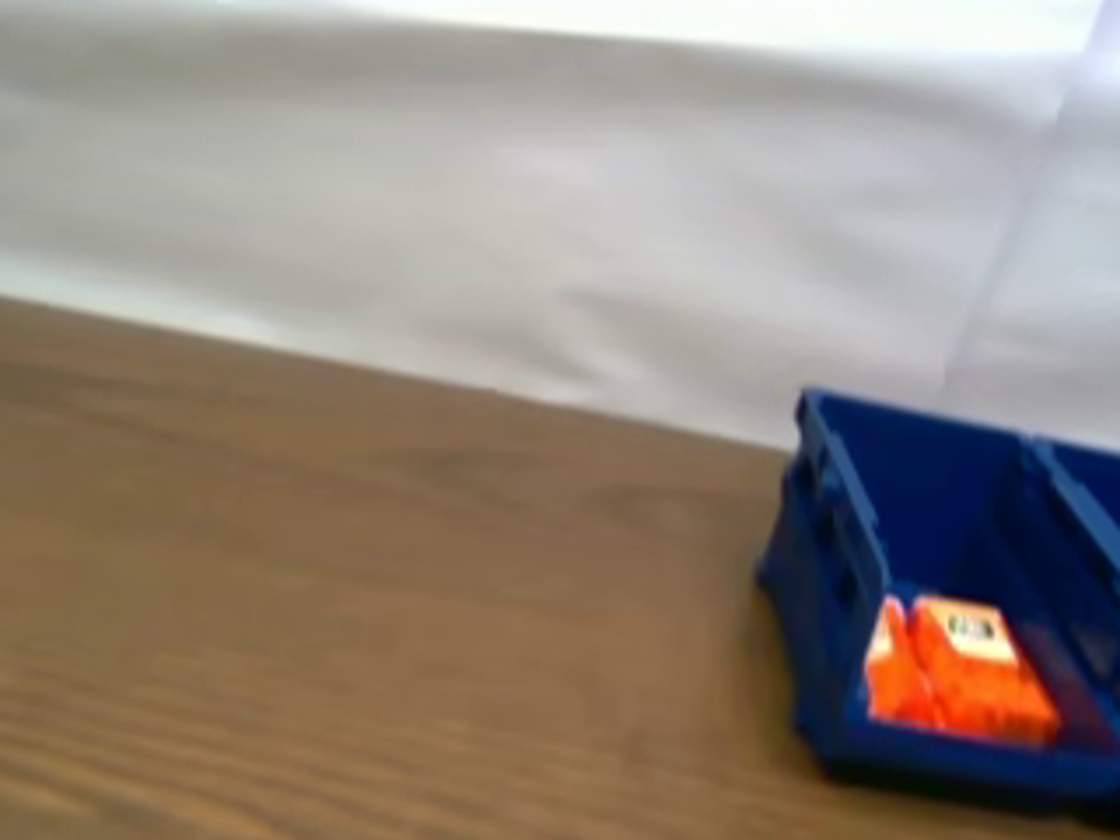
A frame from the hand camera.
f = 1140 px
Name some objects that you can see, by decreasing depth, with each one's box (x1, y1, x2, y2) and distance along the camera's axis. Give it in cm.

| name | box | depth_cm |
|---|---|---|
| orange snack packet | [864, 595, 938, 728] | 39.5 |
| orange snack packet | [910, 595, 1064, 746] | 38.9 |

